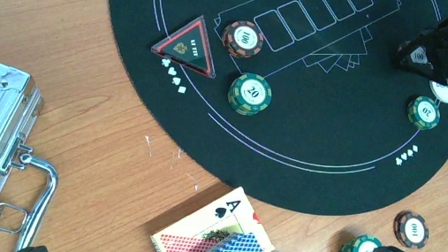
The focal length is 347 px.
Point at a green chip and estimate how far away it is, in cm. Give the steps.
Position in the image: (249, 93)
Opposite edges: (232, 106), (267, 82)
Size in pixels = sqrt((267 - 232)^2 + (106 - 82)^2) = 42 px
Real size ≈ 4.4 cm
Depth = focal length * real size / size in pixels = 347 * 4.4 / 42 = 36.4 cm
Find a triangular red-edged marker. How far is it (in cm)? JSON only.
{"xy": [185, 47], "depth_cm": 35.7}
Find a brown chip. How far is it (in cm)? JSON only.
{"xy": [242, 38], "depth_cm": 36.7}
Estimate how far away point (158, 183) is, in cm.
32.3
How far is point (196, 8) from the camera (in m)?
0.376
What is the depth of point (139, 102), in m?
0.337
